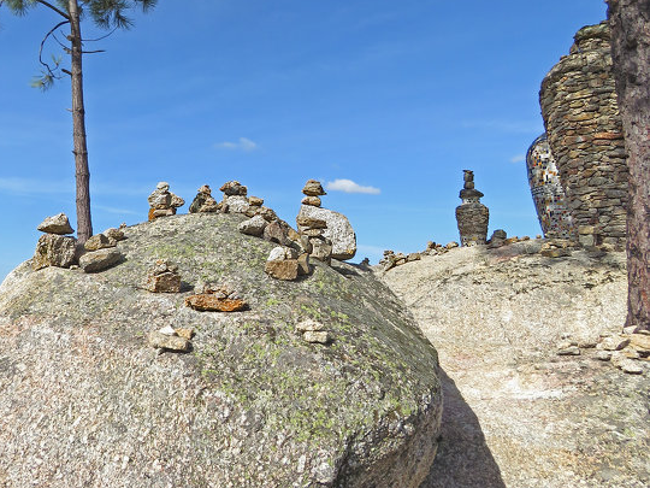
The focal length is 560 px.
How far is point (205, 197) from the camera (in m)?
5.578
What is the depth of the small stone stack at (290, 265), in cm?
435.2
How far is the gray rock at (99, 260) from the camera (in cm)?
445.3
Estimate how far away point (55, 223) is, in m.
4.906
